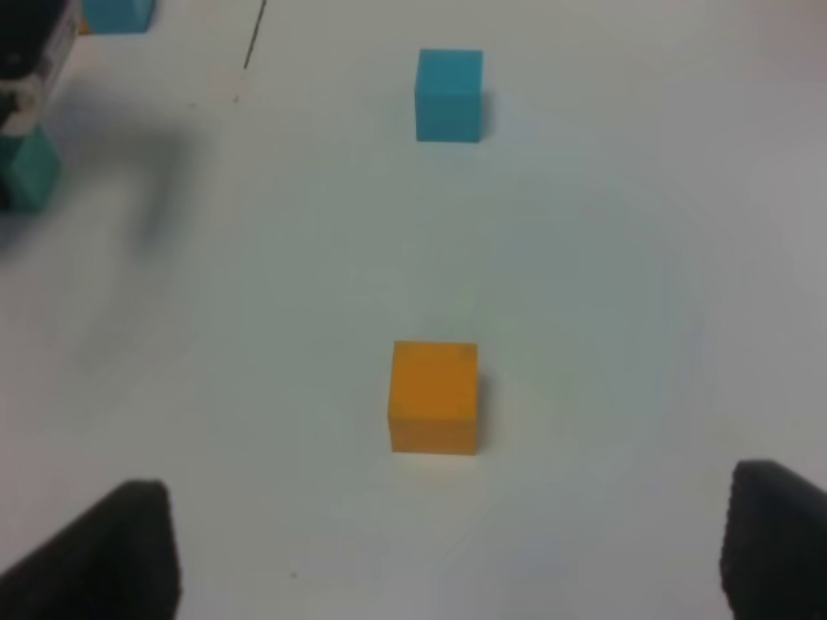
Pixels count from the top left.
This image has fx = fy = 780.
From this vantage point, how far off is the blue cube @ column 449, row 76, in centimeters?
48.8cm
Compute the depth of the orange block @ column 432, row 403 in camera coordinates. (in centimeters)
35.5cm
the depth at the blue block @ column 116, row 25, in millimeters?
575mm
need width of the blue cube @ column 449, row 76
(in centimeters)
4.0cm
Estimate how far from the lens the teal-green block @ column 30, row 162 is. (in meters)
0.471m
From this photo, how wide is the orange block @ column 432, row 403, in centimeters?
3.9cm
